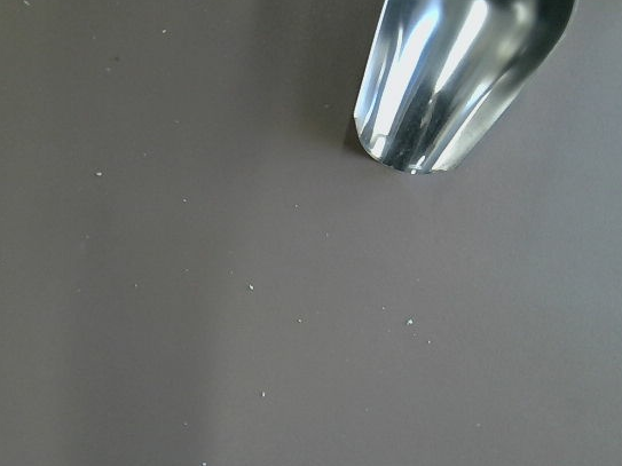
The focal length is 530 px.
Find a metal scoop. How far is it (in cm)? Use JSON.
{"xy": [457, 76], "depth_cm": 30.1}
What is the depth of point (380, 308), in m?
0.333
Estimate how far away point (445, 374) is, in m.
0.336
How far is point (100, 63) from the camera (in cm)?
32.3
